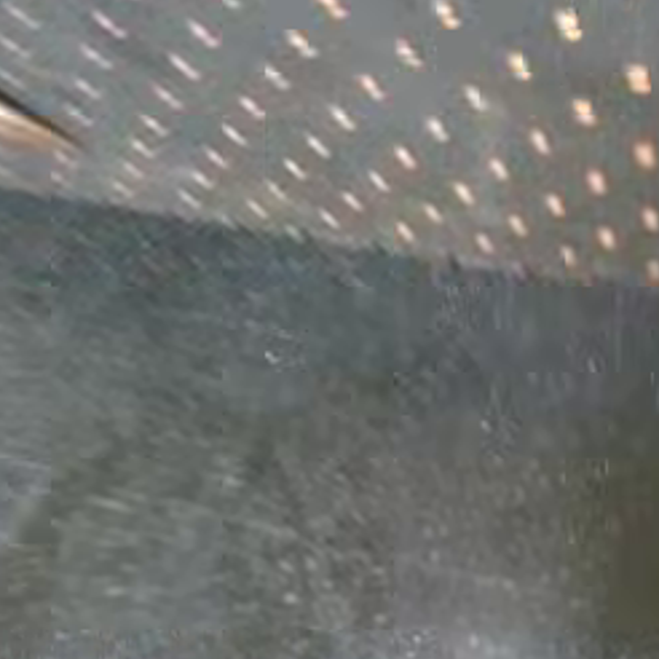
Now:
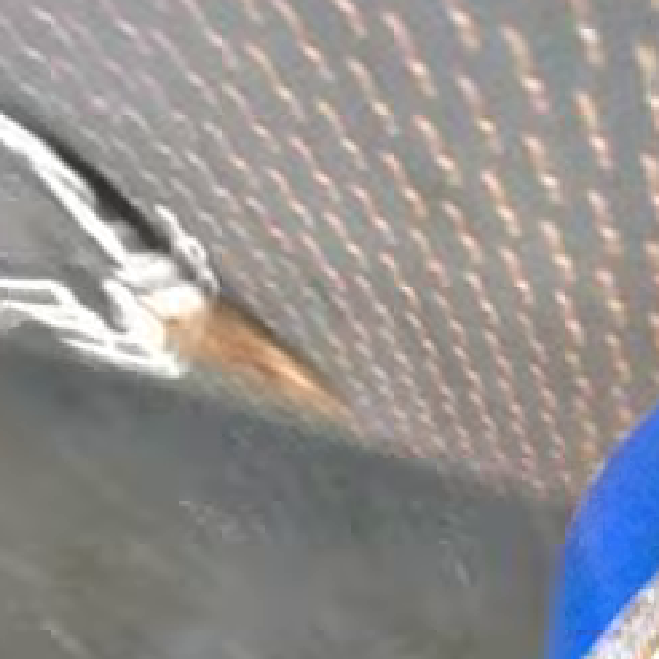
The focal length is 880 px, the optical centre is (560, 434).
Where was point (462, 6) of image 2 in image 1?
out of view
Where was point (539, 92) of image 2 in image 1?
out of view
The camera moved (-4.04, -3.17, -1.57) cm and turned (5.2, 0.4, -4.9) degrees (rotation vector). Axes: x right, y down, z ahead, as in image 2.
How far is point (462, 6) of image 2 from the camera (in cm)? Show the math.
Match in image 1: out of view, so can't triangulate
Depth: about 15.7 cm
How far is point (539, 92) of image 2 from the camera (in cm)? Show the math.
Match in image 1: out of view, so can't triangulate
Depth: about 17.0 cm
